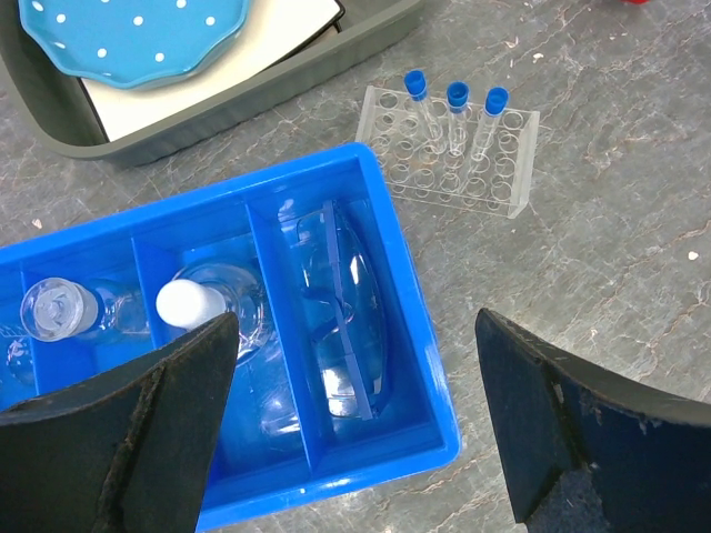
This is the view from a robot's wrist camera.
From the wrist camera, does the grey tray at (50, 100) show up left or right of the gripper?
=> Looks like left.
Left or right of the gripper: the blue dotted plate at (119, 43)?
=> Going by the photo, left.
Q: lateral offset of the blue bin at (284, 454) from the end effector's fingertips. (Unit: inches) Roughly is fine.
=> That's 2in left.
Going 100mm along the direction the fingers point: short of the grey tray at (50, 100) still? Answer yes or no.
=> Yes
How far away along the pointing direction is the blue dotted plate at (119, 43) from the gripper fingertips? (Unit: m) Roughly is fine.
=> About 0.27m along the axis.
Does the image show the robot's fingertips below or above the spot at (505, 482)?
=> In the image, the robot's fingertips are above the spot at (505, 482).
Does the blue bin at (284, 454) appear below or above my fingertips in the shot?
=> The blue bin at (284, 454) appears below the fingertips in the shot.
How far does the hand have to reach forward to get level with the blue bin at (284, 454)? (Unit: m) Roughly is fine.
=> Roughly 0.02m ahead of the tips.
